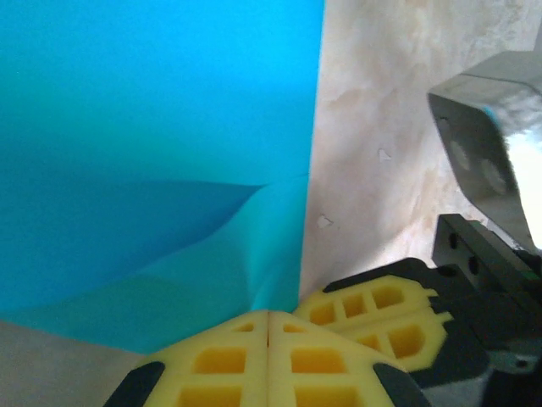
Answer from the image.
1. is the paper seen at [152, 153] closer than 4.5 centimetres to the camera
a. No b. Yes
a
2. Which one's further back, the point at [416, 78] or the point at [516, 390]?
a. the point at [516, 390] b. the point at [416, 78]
b
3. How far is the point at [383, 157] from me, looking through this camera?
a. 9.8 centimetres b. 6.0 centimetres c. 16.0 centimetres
c
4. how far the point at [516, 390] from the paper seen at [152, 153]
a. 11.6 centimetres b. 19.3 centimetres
a
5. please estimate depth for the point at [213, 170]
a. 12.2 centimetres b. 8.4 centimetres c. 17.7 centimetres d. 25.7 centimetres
b
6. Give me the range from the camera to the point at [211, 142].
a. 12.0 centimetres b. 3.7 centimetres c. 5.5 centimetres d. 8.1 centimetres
d
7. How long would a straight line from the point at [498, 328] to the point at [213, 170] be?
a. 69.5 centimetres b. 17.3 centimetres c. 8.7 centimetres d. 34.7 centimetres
c
